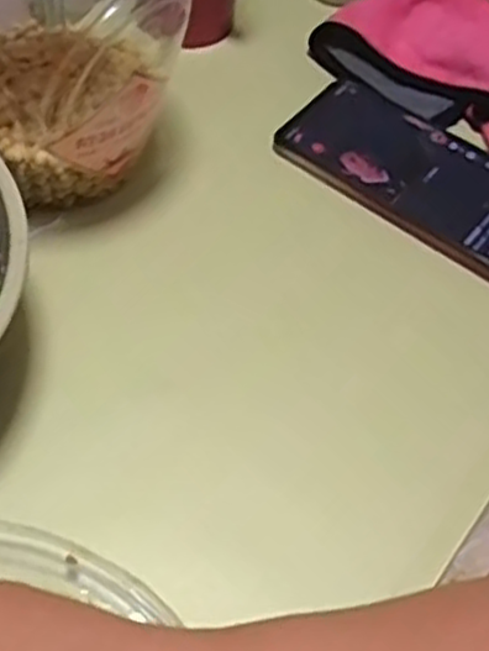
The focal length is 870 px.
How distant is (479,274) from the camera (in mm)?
481

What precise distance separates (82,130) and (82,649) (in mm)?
248

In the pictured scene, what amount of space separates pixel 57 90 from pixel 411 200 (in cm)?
21.2

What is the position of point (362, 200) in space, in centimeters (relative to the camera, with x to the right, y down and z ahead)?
(6.8, -7.2, 50.4)

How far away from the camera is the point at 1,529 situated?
36.3 centimetres

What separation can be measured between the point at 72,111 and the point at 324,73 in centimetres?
23.2

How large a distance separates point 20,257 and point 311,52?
0.987 ft

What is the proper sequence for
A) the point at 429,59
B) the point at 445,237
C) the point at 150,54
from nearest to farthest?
1. the point at 150,54
2. the point at 445,237
3. the point at 429,59

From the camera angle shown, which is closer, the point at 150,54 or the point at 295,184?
the point at 150,54

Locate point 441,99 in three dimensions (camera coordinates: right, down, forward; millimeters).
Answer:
(127, -146, 561)

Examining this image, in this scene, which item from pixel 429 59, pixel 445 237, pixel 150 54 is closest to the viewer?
pixel 150 54

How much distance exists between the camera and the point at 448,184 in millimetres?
507

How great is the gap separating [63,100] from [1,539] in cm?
19.7

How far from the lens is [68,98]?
0.398 m

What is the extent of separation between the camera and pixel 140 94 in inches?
16.57

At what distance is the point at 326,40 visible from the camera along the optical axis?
57.8cm

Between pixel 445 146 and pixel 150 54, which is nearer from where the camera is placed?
pixel 150 54

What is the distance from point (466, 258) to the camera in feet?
1.586

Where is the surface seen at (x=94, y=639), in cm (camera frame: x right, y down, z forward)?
(-4.6, 9.5, 27.0)

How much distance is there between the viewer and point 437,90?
56.5cm

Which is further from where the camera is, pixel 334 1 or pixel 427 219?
pixel 334 1

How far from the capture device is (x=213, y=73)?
0.556 m
